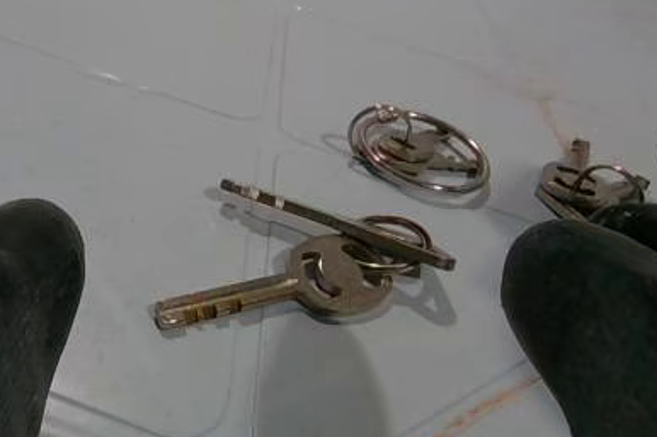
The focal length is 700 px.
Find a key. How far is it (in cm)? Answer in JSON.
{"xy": [382, 240], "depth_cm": 17.1}
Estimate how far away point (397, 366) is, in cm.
14.9
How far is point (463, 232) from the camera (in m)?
0.196
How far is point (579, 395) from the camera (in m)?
0.085
